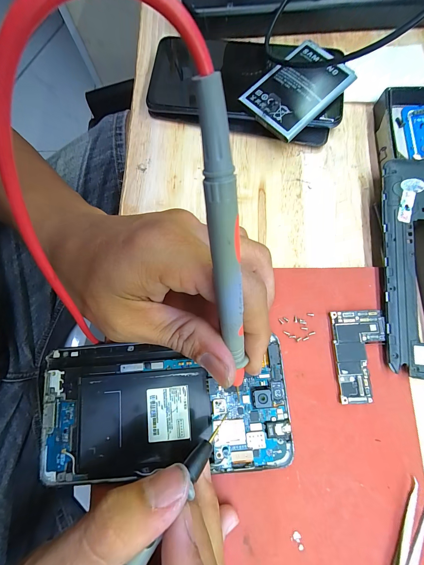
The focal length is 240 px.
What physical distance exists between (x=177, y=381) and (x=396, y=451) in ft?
0.452

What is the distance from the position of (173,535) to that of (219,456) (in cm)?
5.3

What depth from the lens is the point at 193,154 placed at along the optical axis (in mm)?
197

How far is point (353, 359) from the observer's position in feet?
0.500

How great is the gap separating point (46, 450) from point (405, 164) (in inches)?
11.71

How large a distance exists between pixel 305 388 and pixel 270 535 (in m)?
0.083

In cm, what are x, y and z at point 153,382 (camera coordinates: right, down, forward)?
(-3.7, 6.3, 15.4)

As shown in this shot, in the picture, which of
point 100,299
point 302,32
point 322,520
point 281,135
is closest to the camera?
point 100,299

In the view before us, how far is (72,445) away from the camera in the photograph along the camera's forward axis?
0.147 metres

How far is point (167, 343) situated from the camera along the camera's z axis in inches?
4.53

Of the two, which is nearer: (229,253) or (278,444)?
(229,253)

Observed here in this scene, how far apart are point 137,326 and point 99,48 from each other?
0.998 m

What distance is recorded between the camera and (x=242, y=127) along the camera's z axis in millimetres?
201

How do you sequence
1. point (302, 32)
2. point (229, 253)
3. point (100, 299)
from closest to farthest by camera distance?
point (229, 253) → point (100, 299) → point (302, 32)

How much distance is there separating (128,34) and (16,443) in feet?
3.038

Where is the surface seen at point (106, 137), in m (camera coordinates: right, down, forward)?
(-0.136, -0.187, 0.314)

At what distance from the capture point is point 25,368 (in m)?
0.353

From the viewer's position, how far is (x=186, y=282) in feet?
0.327

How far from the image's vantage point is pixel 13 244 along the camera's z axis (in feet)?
1.074

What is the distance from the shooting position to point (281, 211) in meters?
0.186

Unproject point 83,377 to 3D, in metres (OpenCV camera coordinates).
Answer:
(-0.081, 0.060, 0.155)

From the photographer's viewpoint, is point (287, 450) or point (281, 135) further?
point (281, 135)

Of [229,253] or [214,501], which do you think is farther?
[214,501]
